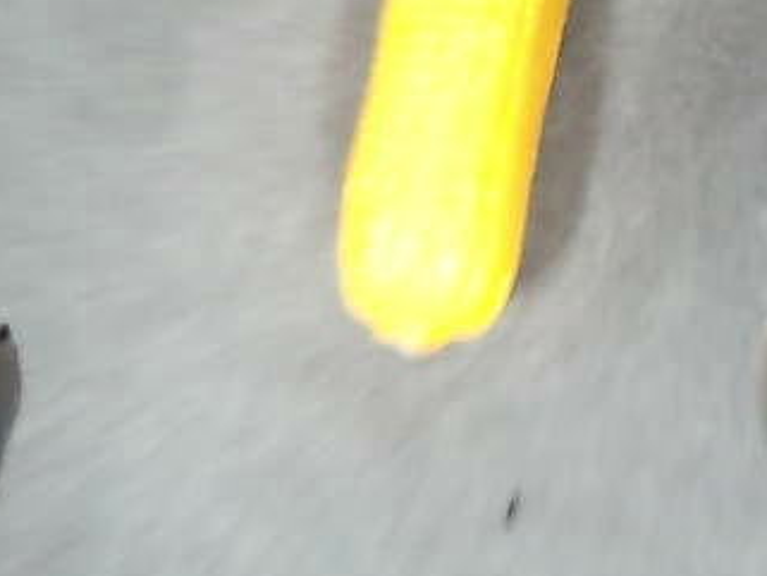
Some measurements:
<question>pointing line of jaws within 1 centimeter of the yellow corn seen at <474, 10>
Yes or no?</question>
<answer>No</answer>
<question>Along the gripper's forward direction, how far do the fingertips have left to the yellow corn seen at <474, 10>, in centimeters? Leave out the unit.</question>
<answer>10.7</answer>
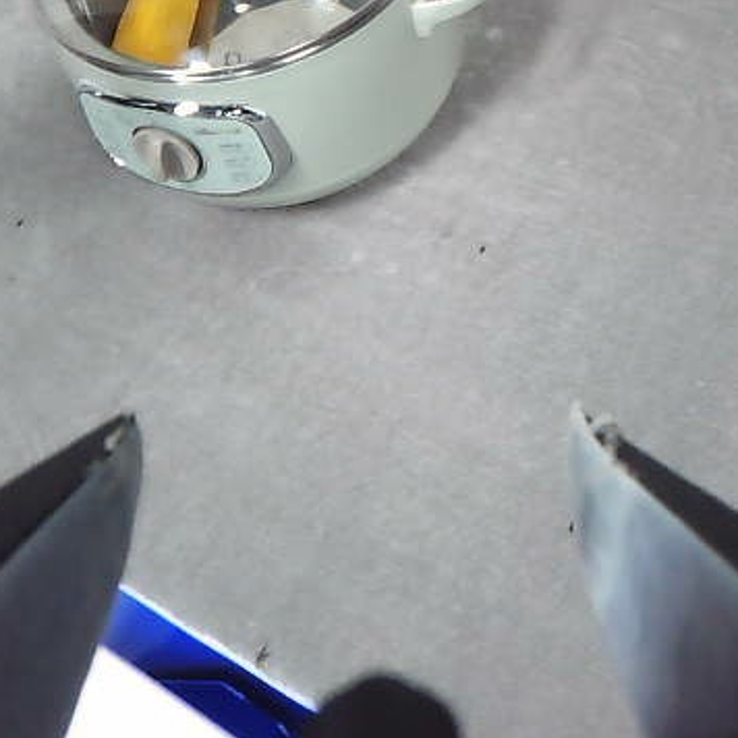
<question>Along the gripper's forward direction, how far do the fingertips have left to the knob seen at <171, 156>, in centimeters? Leave out the unit.</question>
<answer>37.0</answer>
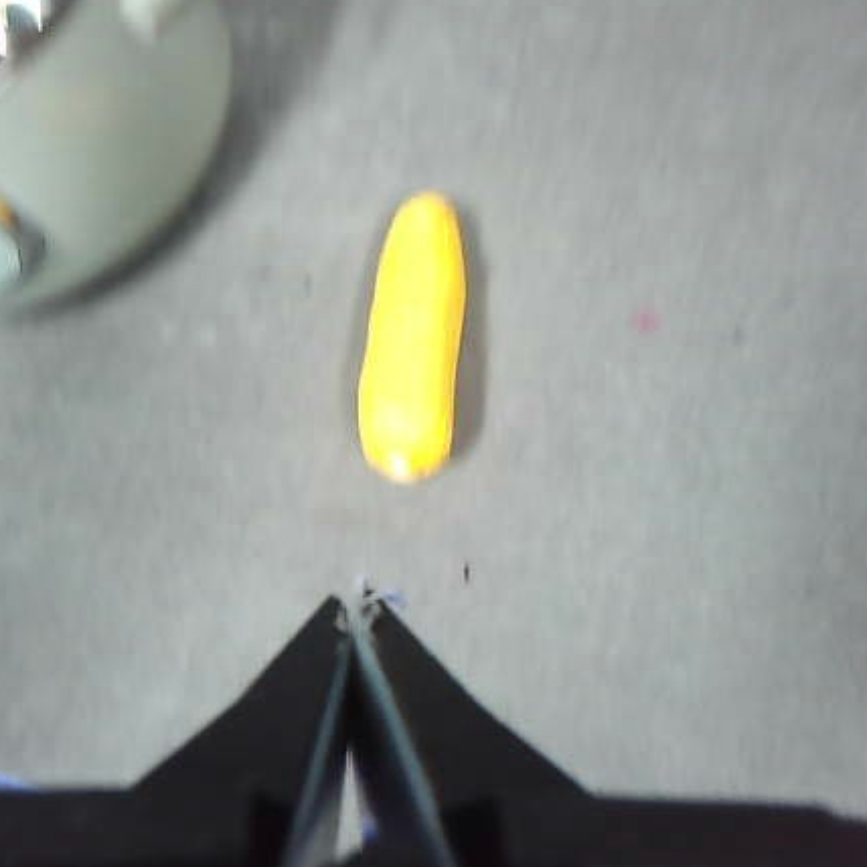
<question>Along the gripper's forward direction, how far do the fingertips have left to the yellow corn seen at <416, 317>, in centimeters? Leave out the unit.</question>
<answer>26.1</answer>
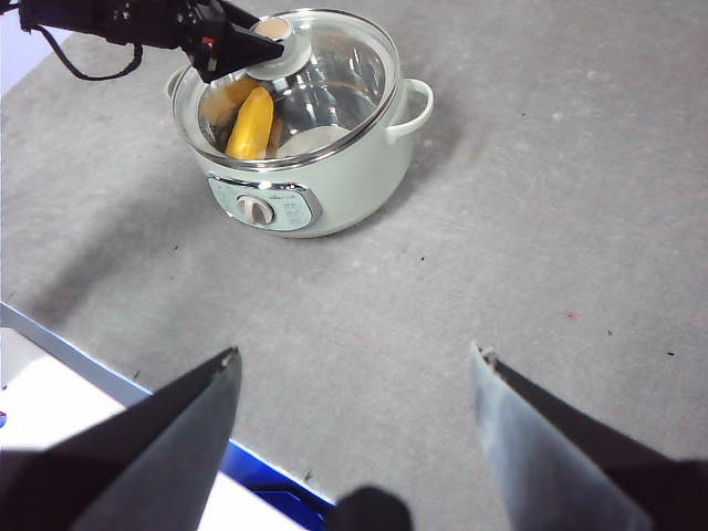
<question>Along the gripper's forward direction, how far do the fingertips have left to the knob seen at <257, 210>, in centimeters? Leave out the unit.</question>
<answer>36.9</answer>
